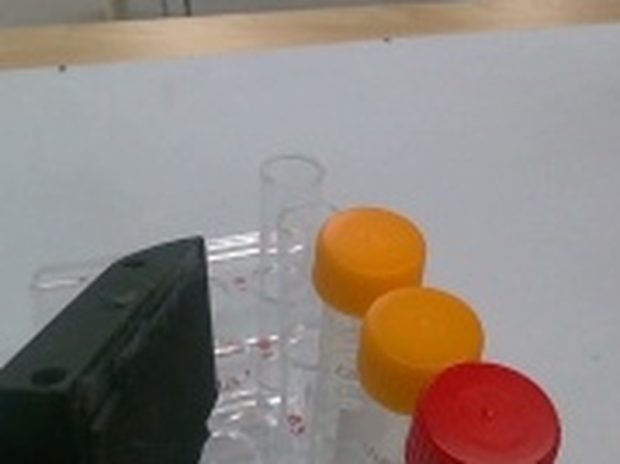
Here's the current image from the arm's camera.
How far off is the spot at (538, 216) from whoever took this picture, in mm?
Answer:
354 mm
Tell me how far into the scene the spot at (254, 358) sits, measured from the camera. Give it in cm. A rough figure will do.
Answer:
19 cm
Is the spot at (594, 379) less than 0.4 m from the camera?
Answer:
Yes
